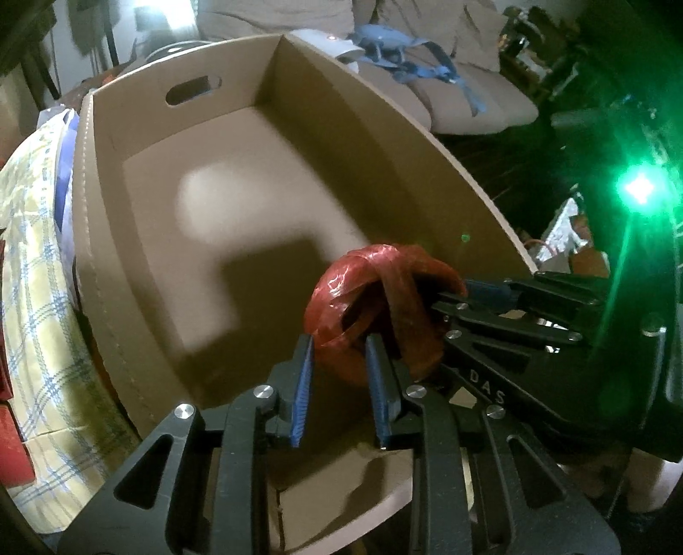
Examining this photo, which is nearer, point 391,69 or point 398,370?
point 398,370

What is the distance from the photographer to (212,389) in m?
0.163

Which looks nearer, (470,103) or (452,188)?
(452,188)

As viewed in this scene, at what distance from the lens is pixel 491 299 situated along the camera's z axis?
0.428 ft

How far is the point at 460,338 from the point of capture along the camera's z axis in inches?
3.73

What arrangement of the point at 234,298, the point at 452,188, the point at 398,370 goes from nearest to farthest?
the point at 398,370, the point at 452,188, the point at 234,298

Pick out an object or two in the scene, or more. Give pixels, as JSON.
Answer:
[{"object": "yellow plaid cloth", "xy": [47, 299]}, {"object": "cardboard box", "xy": [106, 265]}]

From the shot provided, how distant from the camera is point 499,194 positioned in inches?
43.02

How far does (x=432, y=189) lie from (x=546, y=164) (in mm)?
1675

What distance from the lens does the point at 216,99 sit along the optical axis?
0.241m

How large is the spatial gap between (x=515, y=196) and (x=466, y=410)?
1.453 m

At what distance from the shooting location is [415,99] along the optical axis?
0.613 meters

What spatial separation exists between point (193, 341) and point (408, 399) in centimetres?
16.3

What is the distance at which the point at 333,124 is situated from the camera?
22.2 cm

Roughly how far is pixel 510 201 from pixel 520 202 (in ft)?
0.285

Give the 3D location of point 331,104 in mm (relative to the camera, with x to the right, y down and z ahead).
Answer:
(-7, -162, 211)

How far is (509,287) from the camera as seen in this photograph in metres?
0.127

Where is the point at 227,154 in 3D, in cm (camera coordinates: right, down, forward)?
(-11.6, -12.7, 23.7)
